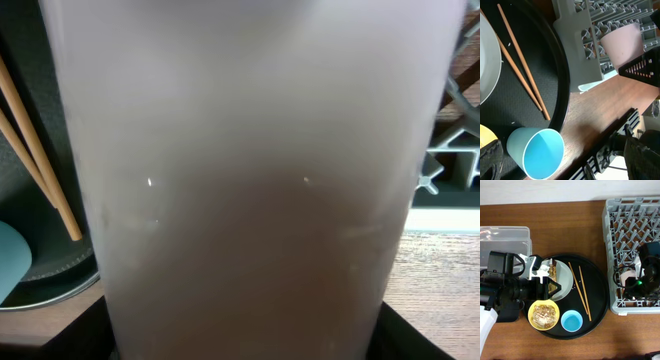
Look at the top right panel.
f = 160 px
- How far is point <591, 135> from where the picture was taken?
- ~0.467 m.
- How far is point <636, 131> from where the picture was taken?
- ~0.626 m.
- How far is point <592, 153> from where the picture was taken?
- ~0.448 m.
